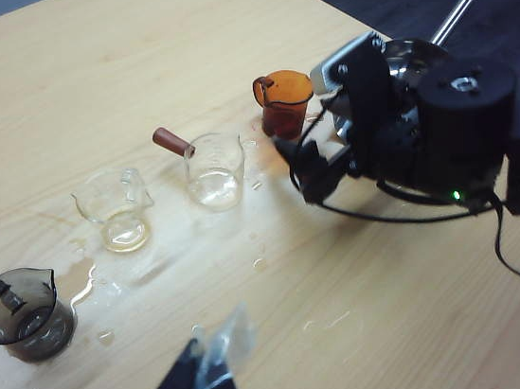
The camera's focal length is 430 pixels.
real length of the cup at [283, 93] - 8cm.
the cup at [283, 93] width (real) - 5cm.
